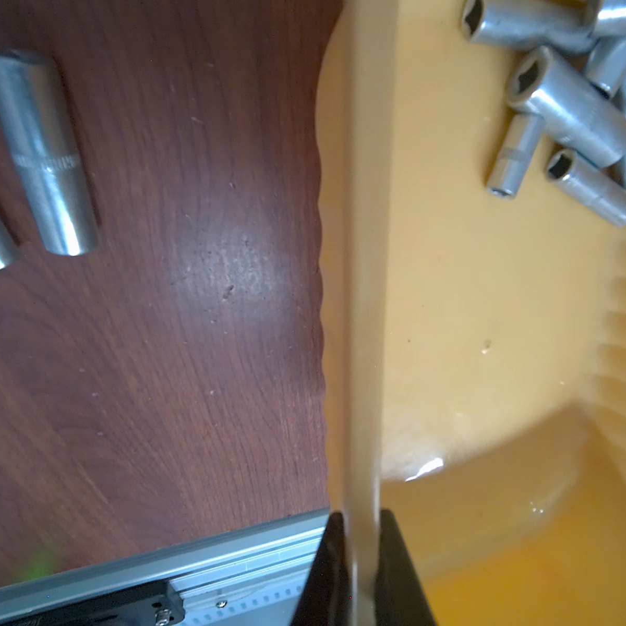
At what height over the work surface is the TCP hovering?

93 millimetres

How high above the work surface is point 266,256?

0 millimetres

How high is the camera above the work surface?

132 millimetres

